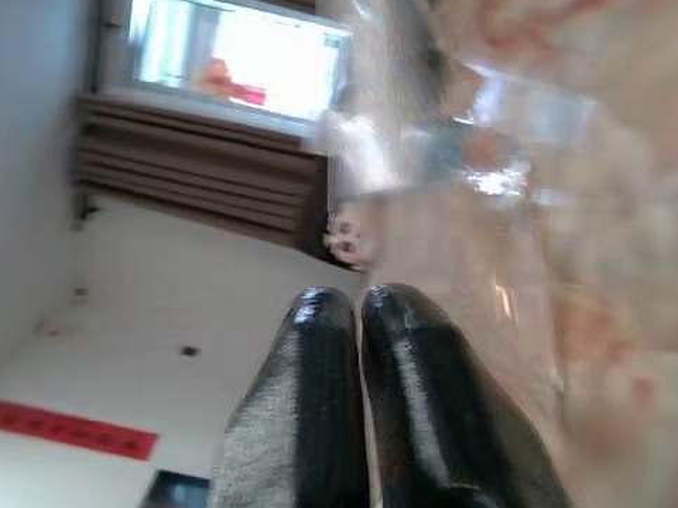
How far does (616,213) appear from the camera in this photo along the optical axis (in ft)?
0.756

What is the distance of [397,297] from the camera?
3.46 inches

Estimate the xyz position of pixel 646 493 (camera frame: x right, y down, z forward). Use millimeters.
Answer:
(93, 73, 172)

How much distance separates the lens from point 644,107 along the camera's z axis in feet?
0.755

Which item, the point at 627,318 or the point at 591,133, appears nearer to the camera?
the point at 627,318

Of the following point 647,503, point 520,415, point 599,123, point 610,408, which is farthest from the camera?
point 599,123

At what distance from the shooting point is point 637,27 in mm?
253

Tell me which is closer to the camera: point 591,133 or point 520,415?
point 520,415

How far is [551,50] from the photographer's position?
1.161 feet

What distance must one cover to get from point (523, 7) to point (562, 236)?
0.765 ft

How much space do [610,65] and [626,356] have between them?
0.477ft

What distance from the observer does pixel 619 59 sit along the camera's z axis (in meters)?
0.262

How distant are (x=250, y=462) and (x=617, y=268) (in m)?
0.199

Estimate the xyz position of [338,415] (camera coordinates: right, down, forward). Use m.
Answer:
(0.000, 0.019, 0.064)

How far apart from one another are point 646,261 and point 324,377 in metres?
0.175

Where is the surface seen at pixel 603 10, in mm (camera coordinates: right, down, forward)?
(136, -126, 295)

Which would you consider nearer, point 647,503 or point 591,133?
point 647,503

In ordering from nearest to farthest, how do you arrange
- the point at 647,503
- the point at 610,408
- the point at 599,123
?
the point at 647,503, the point at 610,408, the point at 599,123

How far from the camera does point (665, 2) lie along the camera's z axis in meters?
0.236

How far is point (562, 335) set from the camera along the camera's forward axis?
0.252 m

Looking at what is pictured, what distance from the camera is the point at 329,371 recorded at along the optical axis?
69mm

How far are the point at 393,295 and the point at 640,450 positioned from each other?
13.7 cm

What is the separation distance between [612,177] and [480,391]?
0.207m
